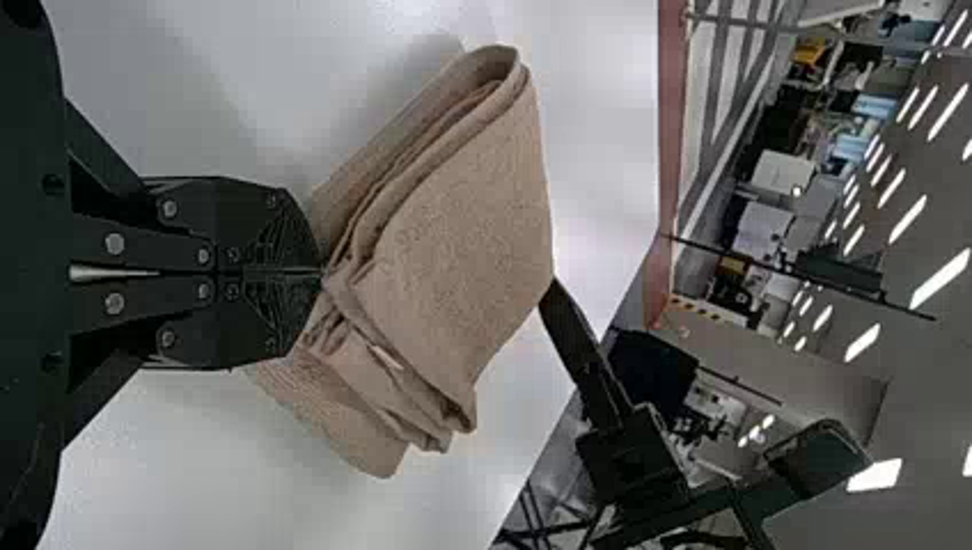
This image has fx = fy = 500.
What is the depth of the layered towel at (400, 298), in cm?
25.8
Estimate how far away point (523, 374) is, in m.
0.562
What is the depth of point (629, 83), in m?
0.499
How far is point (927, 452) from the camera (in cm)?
445.8
